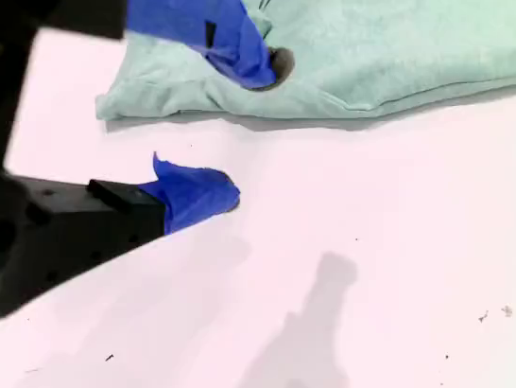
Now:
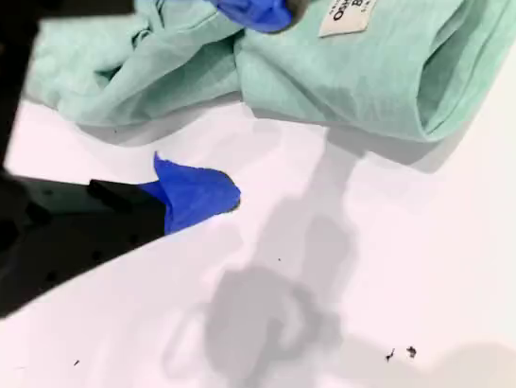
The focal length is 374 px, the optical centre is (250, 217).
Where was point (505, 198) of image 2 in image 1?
out of view
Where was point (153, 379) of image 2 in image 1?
[204, 373]
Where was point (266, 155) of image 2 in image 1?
[345, 162]
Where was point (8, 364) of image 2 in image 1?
[10, 378]
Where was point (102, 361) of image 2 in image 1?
[139, 361]
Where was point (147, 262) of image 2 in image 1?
[209, 258]
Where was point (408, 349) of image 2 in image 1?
[503, 309]
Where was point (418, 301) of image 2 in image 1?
[507, 266]
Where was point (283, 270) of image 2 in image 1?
[364, 252]
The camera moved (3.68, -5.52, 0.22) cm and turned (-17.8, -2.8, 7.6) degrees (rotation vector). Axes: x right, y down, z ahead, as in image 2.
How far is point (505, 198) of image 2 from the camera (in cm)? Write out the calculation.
Match in image 1: out of view, so can't triangulate
Depth ≈ 9.8 cm
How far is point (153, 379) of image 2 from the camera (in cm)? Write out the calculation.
Match in image 1: (204, 373)
Lens distortion: small
With the camera's turn undone = (204, 373) rotated by (17.8, 2.8, -7.6) degrees = (237, 252)
Disparity in y = 252 - 379 = -127 px
Pixels from centre = 252 - 217 = 35 px
Depth = (focal length · move down - pixels from centre · move ahead) / disparity = (374 · (-5.52) - 35 · 0.22) / (-127) = (-2064.48 - 7.7) / (-127) = -2072.18 / (-127) = 16.3 cm
